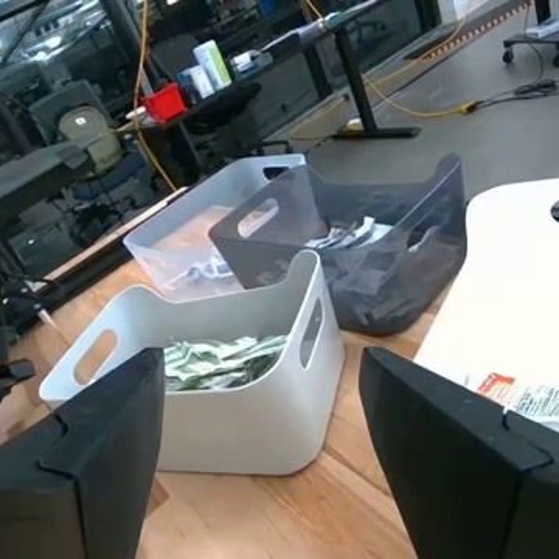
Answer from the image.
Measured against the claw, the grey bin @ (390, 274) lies right.
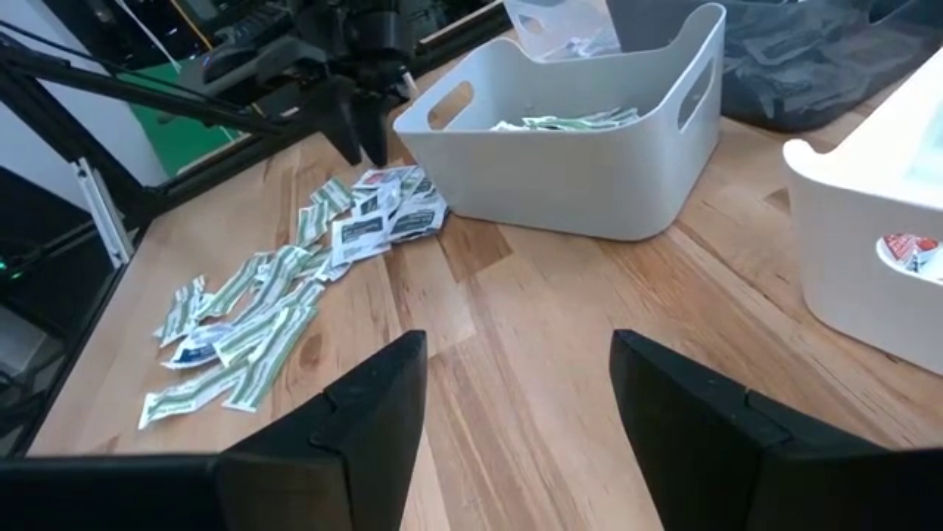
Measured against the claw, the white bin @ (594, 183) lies right.
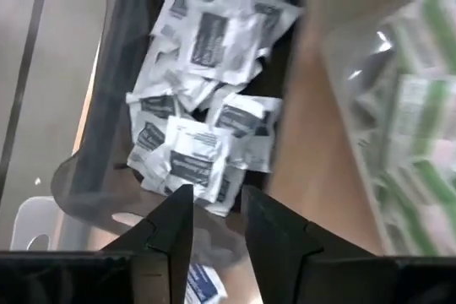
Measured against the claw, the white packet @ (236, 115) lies right.
